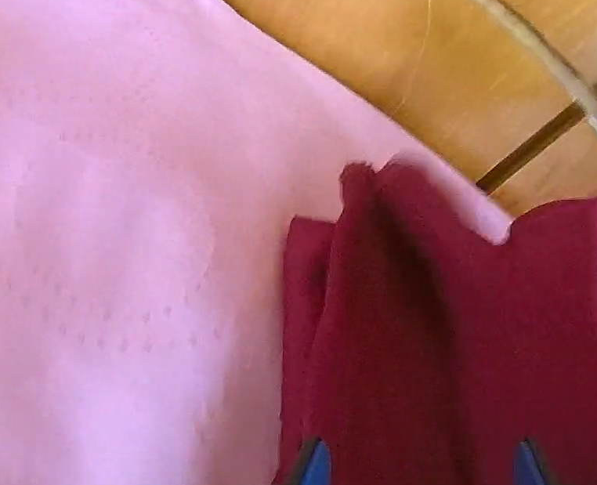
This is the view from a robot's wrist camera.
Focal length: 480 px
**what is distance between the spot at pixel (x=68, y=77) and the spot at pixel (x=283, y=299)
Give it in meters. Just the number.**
0.184

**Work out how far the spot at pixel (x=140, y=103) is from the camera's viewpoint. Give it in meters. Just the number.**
0.269

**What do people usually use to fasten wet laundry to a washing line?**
Clothes pegs

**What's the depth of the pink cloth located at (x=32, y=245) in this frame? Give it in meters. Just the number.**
0.184

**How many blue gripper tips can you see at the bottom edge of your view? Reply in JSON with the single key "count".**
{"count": 2}

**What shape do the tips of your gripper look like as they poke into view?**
Narrow and pointed

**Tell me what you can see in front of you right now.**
A dark red fabric with soft folds lies over a pale pink sheet with faint rows of small marks. Behind them, at the upper right, is a shiny yellow-brown surface with a dark strip and a pale curved strip. The blue tips of my gripper show at the bottom of the view.

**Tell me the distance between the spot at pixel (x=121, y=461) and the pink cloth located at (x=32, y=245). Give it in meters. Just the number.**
0.096

